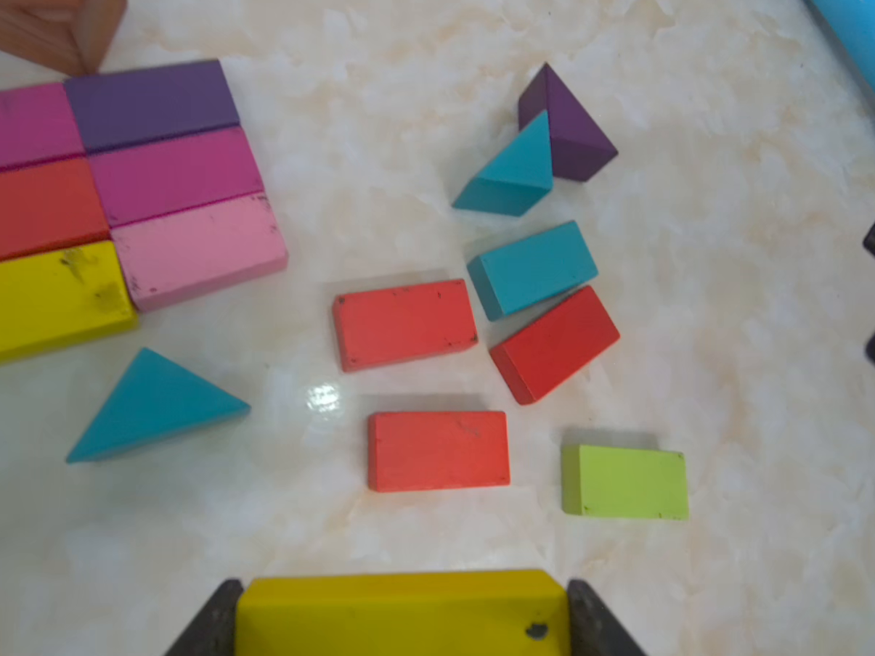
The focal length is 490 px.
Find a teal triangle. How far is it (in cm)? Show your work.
Pixel: (160, 401)
Edge pixels: (134, 359), (159, 439)
Apparent size = sqrt((159 - 134)**2 + (439 - 359)**2) = 84 px
Actual size ~ 2.6 cm
Depth = focal length * actual size / apparent size = 490 * 2.6 / 84 = 15.2 cm
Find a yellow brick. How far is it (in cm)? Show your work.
Pixel: (19, 307)
Edge pixels: (17, 259), (37, 353)
Apparent size = sqrt((37 - 17)**2 + (353 - 259)**2) = 96 px
Actual size ~ 3.2 cm
Depth = focal length * actual size / apparent size = 490 * 3.2 / 96 = 16.3 cm
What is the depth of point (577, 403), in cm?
24.5
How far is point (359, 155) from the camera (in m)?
0.237
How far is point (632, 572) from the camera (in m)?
0.235
